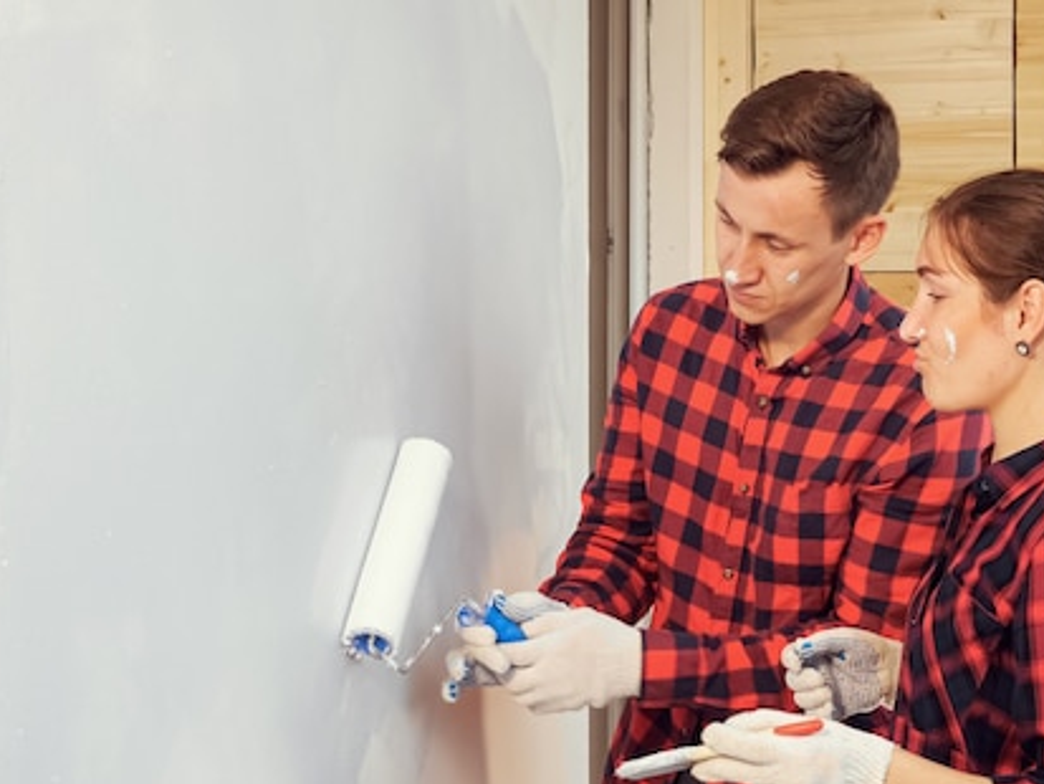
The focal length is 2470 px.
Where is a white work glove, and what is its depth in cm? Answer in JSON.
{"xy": [797, 767], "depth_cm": 215.2}
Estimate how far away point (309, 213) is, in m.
2.091
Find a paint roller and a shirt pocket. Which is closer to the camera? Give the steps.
Paint roller: at (408, 565), depth: about 218.9 cm
Shirt pocket: at (802, 542), depth: about 254.7 cm
Compare the depths: 218.9 < 254.7
Closer to the camera: paint roller
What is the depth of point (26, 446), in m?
1.700
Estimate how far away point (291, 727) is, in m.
2.067
